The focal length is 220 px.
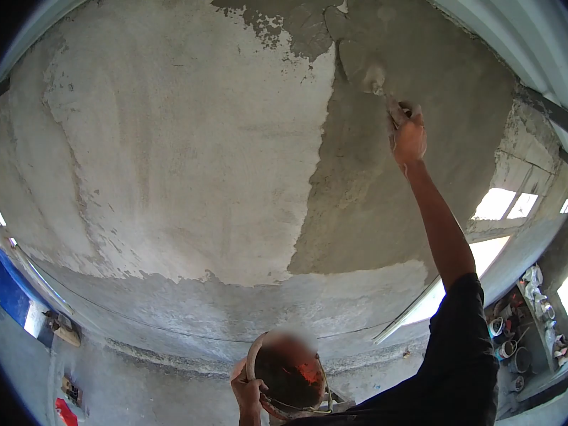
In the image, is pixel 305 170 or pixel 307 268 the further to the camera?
pixel 307 268

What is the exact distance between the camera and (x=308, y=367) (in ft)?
1.922

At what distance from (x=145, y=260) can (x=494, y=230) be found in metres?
1.896

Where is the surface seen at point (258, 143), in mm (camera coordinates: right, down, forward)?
(-66, -173, 530)

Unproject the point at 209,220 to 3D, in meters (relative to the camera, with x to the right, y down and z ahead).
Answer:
(-0.247, 0.026, 0.695)

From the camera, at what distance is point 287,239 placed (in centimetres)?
76.6

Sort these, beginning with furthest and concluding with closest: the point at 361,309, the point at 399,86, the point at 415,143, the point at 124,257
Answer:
the point at 361,309, the point at 124,257, the point at 399,86, the point at 415,143

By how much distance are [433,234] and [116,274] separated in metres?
1.350

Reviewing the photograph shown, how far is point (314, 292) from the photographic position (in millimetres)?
1039

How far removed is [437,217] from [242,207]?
0.527 m

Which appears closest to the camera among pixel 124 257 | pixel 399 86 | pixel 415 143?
pixel 415 143

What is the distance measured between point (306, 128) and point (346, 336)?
5.481 ft

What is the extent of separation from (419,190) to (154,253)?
0.936 m

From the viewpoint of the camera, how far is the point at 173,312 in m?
1.153

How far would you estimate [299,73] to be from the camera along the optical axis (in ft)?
1.346

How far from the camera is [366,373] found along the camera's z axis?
6.531 ft

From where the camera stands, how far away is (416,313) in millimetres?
1274

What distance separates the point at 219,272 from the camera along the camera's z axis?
0.877 m

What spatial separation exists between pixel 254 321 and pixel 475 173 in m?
1.379

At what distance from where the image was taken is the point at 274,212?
680mm

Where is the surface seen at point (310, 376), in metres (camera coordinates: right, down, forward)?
(0.075, 0.534, 0.561)

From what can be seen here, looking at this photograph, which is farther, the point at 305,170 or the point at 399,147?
the point at 305,170

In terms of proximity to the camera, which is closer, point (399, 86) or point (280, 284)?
point (399, 86)
